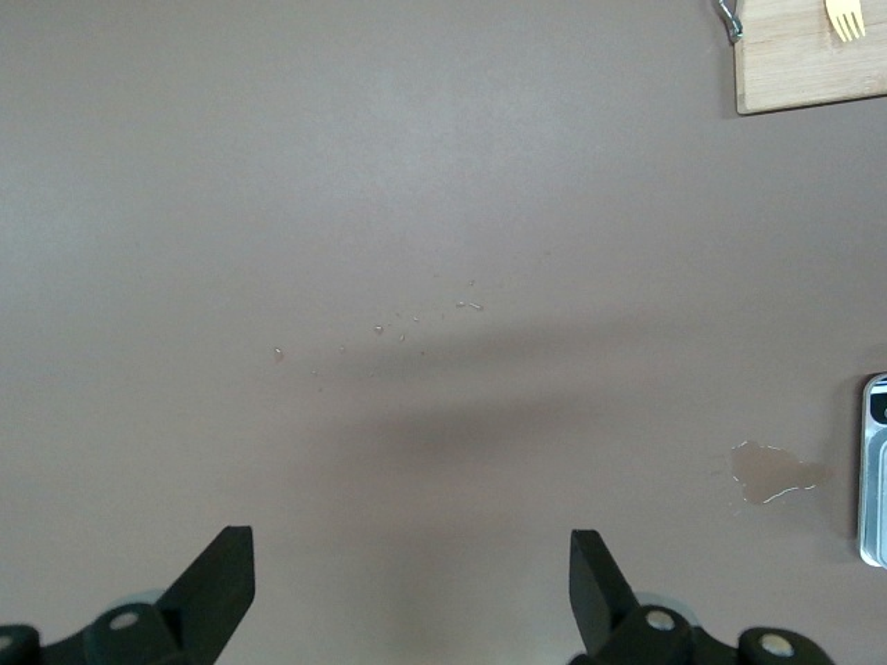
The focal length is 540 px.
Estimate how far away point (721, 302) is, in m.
0.52
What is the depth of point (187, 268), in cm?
52.3
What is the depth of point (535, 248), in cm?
51.0
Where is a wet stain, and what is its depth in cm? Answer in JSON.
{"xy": [768, 471], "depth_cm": 55.1}
